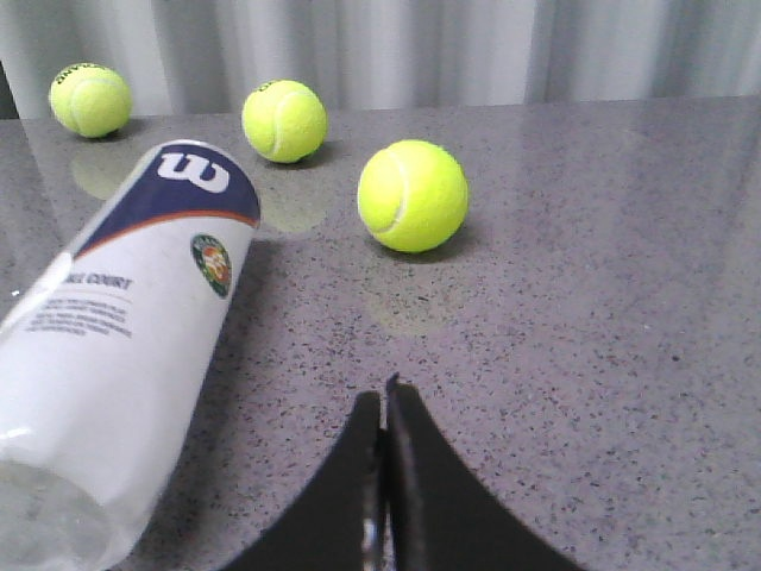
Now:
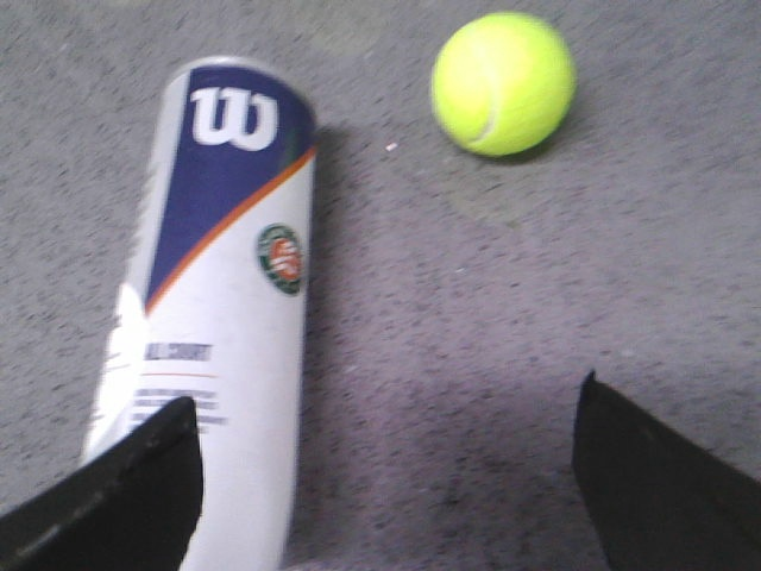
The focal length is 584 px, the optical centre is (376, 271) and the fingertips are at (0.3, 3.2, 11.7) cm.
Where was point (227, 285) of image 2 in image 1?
[160, 252]
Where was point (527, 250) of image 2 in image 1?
[435, 314]
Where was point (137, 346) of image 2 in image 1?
[59, 282]
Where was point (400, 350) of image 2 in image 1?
[309, 383]
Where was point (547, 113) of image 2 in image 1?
[448, 218]
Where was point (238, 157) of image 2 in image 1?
[192, 189]
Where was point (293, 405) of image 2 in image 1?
[199, 372]
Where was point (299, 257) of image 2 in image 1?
[226, 273]
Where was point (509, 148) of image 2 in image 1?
[418, 243]
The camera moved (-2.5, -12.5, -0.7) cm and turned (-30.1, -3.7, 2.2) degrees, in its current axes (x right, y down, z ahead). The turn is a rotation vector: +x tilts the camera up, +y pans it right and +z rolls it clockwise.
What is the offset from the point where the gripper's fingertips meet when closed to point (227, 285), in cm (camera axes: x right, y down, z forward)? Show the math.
Same point in image 1: (160, 252)
Lens distortion: small
With the camera's turn undone = (160, 252) rotated by (30.1, 3.7, -2.2) degrees = (163, -79)
Disparity in y = -79 - 285 = -364 px
Pixels from centre = -79 - 271 = -350 px
Depth = (focal length × move down - pixels from centre × move ahead) / disparity = (584 × (-12.5) - (-350) × (-0.7)) / (-364) = (-7300 - 245) / (-364) = -7545 / (-364) = 20.7 cm
Right of the camera = (x - centre x) × depth / focal length = (227 - 376) × 20.7 / 584 = -5.3 cm
Down from the camera = (y - centre y) × depth / focal length = (285 - 271) × 20.7 / 584 = 0.5 cm
Offset = (right, down, depth) - fingertips = (-5.3, 0.5, 20.7) - (0.3, 3.2, 11.7) = (-5.6, -2.7, 9.0) cm
If I closed now, would that point be between the fingertips? no
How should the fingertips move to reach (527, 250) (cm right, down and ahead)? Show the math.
Same point in image 1: (435, 314)
Lens distortion: small
With the camera's turn undone = (435, 314) rotated by (30.1, 3.7, -2.2) degrees = (478, -17)
Disparity in y = -17 - 250 = -267 px
Pixels from centre = -17 - 271 = -288 px
Depth = (focal length × move down - pixels from centre × move ahead) / disparity = (584 × (-12.5) - (-288) × (-0.7)) / (-267) = (-7300 - 201.6) / (-267) = -7501.6 / (-267) = 28.1 cm
Right of the camera = (x - centre x) × depth / focal length = (527 - 376) × 28.1 / 584 = 7.3 cm
Down from the camera = (y - centre y) × depth / focal length = (250 - 271) × 28.1 / 584 = -1.0 cm
Offset = (right, down, depth) - fingertips = (7.3, -1.0, 28.1) - (0.3, 3.2, 11.7) = (7.0, -4.2, 16.4) cm
If I closed now, would that point be between the fingertips? no
